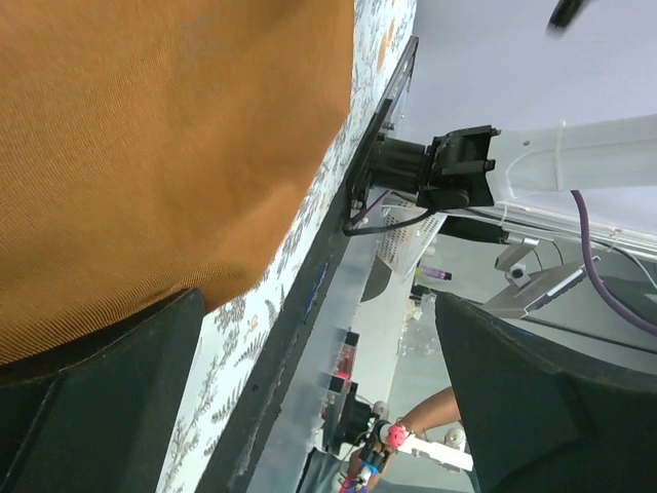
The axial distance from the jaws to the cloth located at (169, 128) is 0.6 in.
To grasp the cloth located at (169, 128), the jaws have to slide left.
